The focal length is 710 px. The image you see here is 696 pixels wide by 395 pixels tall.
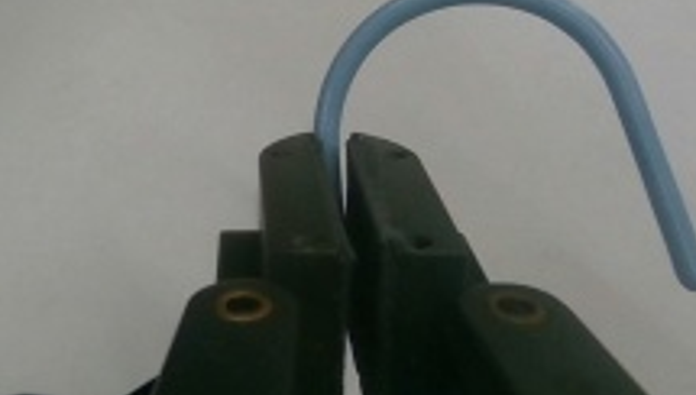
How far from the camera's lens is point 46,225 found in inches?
7.04

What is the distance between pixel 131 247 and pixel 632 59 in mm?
161

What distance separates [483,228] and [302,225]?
119mm

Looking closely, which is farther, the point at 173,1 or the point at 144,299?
the point at 173,1

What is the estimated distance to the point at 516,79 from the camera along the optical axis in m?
0.217

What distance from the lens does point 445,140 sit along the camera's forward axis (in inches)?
8.05

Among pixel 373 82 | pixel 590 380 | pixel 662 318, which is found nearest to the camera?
pixel 590 380

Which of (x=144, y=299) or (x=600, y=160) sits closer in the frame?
(x=144, y=299)

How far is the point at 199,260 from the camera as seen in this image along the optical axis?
0.179 meters

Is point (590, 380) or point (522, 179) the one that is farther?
point (522, 179)

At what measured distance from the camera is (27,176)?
18.4 centimetres

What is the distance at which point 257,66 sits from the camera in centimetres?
20.9

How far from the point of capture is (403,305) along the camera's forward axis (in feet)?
0.252

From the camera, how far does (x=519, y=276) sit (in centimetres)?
18.8

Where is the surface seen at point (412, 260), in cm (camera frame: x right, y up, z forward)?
(0.7, -0.7, 7.6)

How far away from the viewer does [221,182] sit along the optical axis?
190 millimetres

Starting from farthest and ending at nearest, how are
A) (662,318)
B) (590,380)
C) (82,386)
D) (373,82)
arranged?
(373,82) → (662,318) → (82,386) → (590,380)

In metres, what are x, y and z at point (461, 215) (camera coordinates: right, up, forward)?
(0.030, -0.005, 0.194)

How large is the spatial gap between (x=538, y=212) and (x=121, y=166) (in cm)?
11.5

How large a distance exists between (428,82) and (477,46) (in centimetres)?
2.2

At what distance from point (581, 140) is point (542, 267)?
4.2cm

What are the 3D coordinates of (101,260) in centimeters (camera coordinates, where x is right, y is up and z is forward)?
(-6.3, -1.6, 17.7)
